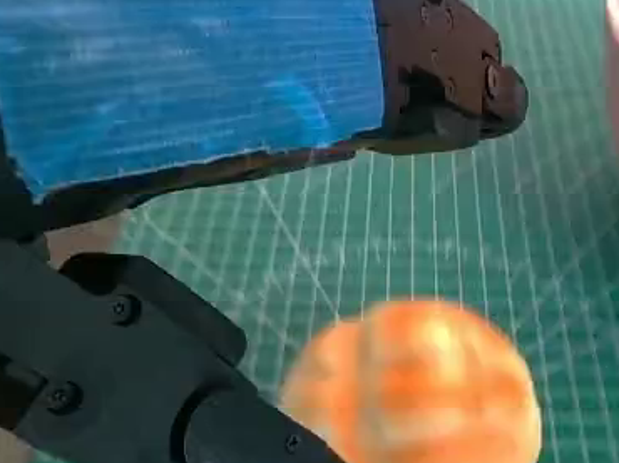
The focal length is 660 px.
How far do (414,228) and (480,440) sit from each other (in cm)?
13.2

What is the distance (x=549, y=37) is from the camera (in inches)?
14.53

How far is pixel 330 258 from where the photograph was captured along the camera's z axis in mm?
274

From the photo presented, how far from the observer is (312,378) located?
0.186m

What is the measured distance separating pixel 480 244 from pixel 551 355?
58 mm

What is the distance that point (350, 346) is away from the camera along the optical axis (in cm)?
18.7

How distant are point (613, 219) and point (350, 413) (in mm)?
168

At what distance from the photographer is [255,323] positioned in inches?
10.03

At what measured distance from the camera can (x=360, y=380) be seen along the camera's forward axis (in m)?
0.177

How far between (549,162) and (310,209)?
0.378 feet

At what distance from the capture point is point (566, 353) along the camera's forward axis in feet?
0.763

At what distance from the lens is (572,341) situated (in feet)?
0.773

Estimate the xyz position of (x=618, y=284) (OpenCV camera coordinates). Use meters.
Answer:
(0.124, 0.021, 0.250)

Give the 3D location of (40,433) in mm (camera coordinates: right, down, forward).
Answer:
(-29, 22, 76)

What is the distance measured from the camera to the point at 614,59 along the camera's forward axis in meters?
0.215

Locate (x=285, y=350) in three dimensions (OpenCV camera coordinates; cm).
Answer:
(-0.9, 4.4, 24.6)
